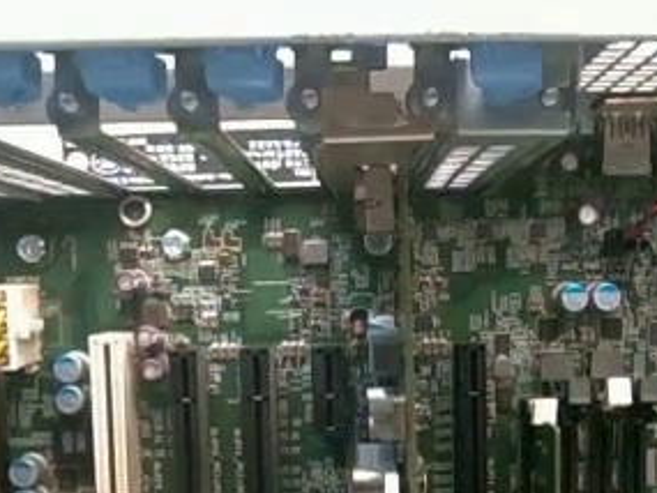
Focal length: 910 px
Question: Depth estimate for point [167, 215], please. (Unit: inches) No need to be exact. Answer in a sentence.
Answer: The depth at point [167, 215] is 11 inches.

Question: Report the point-to-point distance between point [233, 408] and point [56, 390]. (Unit: inches) No need to be exact. Answer in a sentence.
Answer: From point [233, 408] to point [56, 390] it is 2 inches.

Question: What's the camera depth reading for point [621, 220]? (Unit: inches) No need to be exact. Answer in a sentence.
Answer: In this image, the depth of point [621, 220] is roughly 10 inches.

Question: So how far away from us is point [31, 452] in this picture? (Unit: inches) No need to be exact. Answer in a sentence.
Answer: The depth at point [31, 452] is 10 inches.

Question: Point [621, 220] from point [148, 305], distance? (Unit: inches) No need to be exact. Answer in a sentence.
Answer: The segment joining point [621, 220] and point [148, 305] has a length of 5 inches.

